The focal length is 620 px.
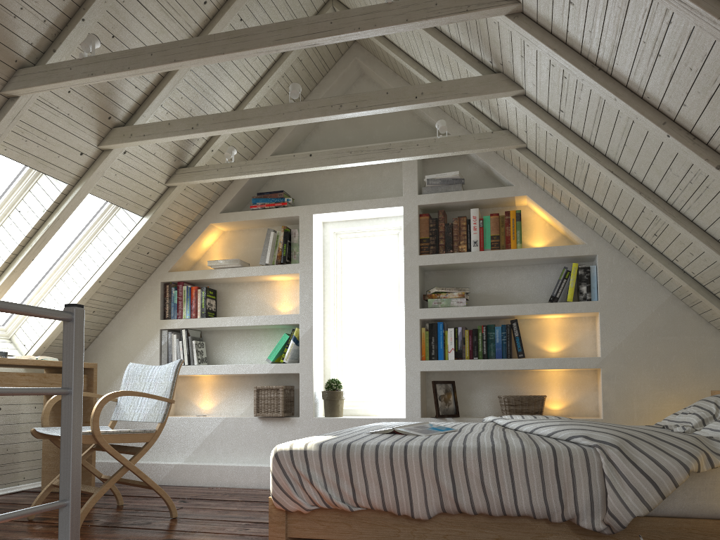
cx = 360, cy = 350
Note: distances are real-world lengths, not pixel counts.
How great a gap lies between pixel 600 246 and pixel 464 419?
4.17 feet

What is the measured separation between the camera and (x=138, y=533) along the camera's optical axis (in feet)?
8.97

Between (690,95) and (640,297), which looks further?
(640,297)

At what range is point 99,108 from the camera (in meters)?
3.00

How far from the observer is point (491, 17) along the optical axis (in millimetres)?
2265

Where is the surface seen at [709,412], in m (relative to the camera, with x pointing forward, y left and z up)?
(2.43, -1.37, -0.24)

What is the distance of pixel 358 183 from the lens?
4182 millimetres

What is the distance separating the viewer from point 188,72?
3.17 metres

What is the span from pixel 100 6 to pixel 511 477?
2483 millimetres

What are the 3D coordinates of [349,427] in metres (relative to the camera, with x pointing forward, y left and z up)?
(3.89, 0.07, -0.48)

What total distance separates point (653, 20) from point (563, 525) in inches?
54.7

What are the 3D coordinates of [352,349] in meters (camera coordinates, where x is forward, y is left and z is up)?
(4.29, 0.05, 0.01)

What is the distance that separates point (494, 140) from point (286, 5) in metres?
1.36

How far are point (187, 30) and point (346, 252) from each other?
5.75 feet

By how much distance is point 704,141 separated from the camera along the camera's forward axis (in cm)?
188

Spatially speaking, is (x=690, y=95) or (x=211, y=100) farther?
(x=211, y=100)

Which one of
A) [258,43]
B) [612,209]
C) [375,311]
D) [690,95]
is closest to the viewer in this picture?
[690,95]

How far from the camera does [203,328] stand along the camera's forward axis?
428cm

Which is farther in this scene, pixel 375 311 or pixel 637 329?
pixel 375 311

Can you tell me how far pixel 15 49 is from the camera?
2.50m

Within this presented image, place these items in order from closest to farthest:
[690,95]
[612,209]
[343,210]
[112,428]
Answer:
[690,95], [612,209], [112,428], [343,210]

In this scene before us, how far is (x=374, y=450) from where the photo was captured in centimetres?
193

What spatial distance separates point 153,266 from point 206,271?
39 cm
